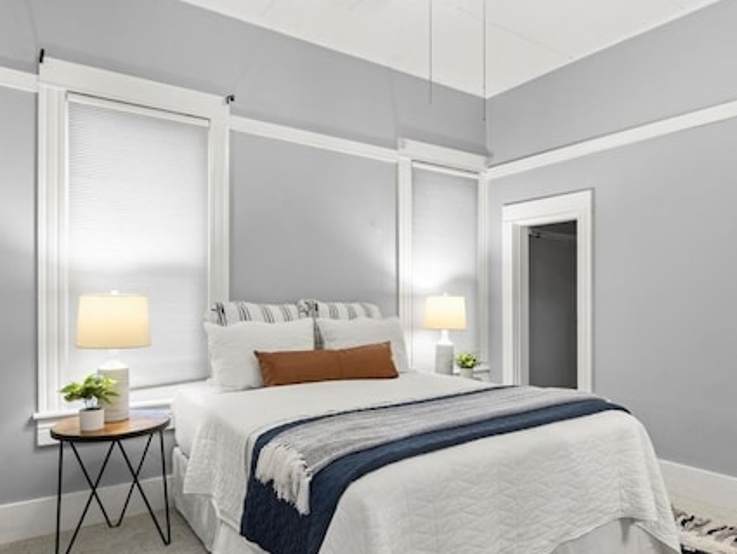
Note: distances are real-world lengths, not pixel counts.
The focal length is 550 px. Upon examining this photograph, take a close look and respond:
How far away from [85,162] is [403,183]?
7.17 feet

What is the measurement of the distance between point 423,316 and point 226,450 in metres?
2.29

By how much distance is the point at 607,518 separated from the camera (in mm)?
2088

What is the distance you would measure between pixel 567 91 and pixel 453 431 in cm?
323

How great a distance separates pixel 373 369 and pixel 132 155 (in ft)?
6.15

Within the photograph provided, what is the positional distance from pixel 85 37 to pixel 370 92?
6.23 ft

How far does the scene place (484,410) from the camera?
2.22 metres

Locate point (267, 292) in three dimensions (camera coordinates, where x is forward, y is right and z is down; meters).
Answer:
(3.77, -0.66, 0.11)

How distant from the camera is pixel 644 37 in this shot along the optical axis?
3.67 meters

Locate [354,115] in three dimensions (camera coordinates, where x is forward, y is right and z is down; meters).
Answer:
(4.25, -0.09, -1.21)

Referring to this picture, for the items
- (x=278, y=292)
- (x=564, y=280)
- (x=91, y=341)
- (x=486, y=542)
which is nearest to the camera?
(x=486, y=542)

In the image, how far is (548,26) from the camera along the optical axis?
3.70 m

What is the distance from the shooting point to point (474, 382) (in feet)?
9.79

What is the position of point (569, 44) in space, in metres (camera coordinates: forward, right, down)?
(3.93, 1.45, -1.66)

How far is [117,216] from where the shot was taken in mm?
3289

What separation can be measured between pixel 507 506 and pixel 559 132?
10.6 ft

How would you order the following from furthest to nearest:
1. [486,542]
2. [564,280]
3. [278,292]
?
[564,280]
[278,292]
[486,542]

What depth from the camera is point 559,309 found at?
5382 mm

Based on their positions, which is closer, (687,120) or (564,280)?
(687,120)

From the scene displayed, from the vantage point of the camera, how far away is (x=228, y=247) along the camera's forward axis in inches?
142

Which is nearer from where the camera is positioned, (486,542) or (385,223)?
(486,542)

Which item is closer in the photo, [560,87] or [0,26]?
[0,26]

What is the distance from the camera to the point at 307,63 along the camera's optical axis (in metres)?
4.05
